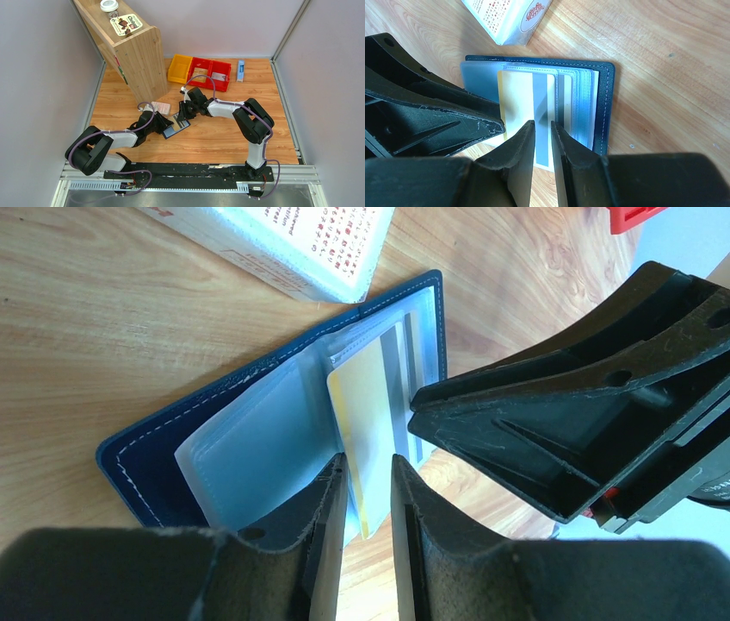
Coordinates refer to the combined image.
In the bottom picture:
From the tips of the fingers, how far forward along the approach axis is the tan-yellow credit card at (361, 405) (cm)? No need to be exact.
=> That'd be 2 cm.
